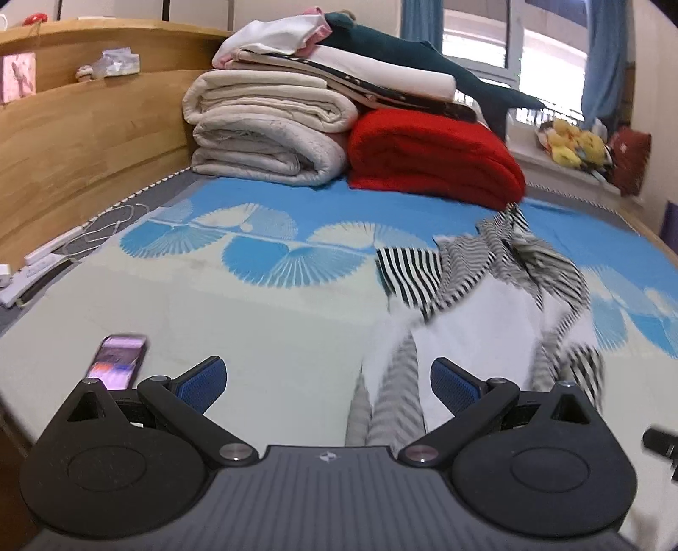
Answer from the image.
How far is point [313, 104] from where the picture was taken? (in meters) About 0.885 meters from the camera.
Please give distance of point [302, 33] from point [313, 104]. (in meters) I'd say 0.272 meters.
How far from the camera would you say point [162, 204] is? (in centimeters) Approximately 79.9 centimeters.
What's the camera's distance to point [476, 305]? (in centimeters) Its depth is about 47.0 centimeters.
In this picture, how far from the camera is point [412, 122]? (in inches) 32.0 inches or so.
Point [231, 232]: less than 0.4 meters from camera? no
